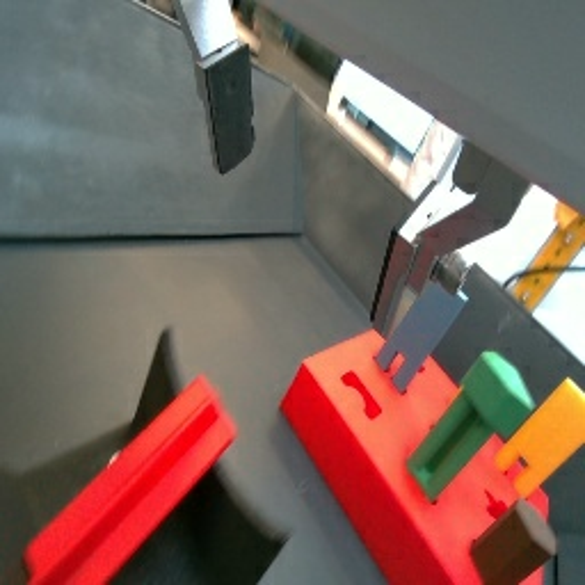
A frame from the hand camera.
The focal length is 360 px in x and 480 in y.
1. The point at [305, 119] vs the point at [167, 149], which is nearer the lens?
point at [167, 149]
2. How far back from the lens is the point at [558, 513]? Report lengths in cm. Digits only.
46.1
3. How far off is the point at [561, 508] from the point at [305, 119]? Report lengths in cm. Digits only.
58.9
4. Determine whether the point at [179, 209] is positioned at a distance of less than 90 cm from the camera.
Yes
